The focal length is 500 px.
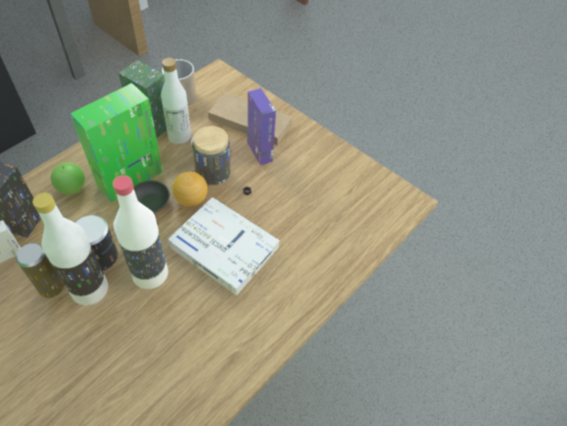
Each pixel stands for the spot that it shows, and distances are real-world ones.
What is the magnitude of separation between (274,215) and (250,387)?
0.399 meters

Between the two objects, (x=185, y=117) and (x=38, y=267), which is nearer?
(x=38, y=267)

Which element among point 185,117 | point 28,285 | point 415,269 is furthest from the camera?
point 415,269

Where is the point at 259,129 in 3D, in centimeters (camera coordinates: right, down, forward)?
(-5.8, -19.6, 116.3)

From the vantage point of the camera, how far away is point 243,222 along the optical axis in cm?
110.4

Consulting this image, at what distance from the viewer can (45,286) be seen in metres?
0.956

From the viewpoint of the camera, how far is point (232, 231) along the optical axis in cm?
108.8

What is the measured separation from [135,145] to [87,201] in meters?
0.193

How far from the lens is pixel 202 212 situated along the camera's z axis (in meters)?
1.113

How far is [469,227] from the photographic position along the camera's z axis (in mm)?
2337

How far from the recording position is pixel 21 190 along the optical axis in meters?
1.016

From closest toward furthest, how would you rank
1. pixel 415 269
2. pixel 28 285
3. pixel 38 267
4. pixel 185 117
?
pixel 38 267 < pixel 28 285 < pixel 185 117 < pixel 415 269

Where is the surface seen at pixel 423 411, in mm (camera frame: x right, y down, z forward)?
(502, 715, 1832)

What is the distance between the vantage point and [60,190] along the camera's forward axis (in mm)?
1118

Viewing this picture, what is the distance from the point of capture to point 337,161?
127.3 cm

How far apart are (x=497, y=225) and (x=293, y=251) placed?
157.5cm

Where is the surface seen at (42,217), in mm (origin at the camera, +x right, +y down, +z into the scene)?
(-393, 8, 791)

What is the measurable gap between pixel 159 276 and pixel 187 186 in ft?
0.702

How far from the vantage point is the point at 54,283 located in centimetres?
97.0

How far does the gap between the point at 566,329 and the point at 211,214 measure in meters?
1.673

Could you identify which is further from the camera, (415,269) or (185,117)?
(415,269)

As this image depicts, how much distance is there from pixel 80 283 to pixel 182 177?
0.326 meters
